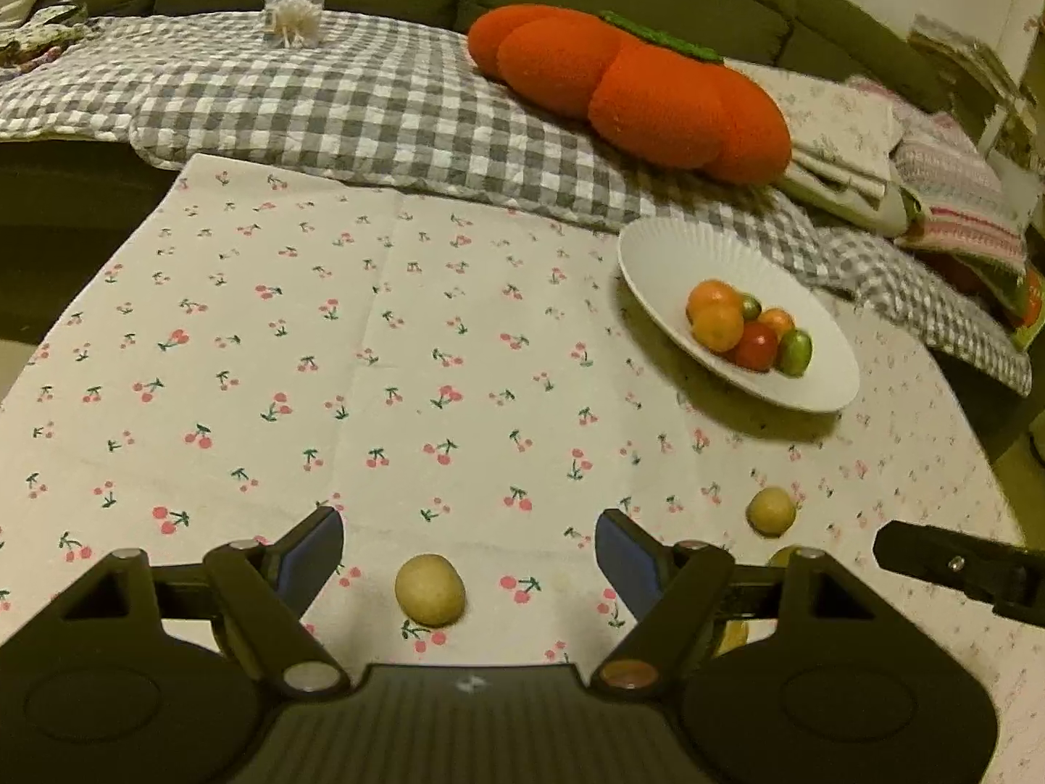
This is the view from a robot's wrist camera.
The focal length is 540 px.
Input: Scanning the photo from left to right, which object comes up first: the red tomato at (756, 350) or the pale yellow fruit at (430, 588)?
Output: the pale yellow fruit
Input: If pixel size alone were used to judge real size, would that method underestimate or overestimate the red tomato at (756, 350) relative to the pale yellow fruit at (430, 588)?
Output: underestimate
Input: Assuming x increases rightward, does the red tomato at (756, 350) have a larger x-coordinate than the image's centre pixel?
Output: yes
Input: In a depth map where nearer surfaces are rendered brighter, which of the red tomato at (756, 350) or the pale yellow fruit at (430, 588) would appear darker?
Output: the red tomato
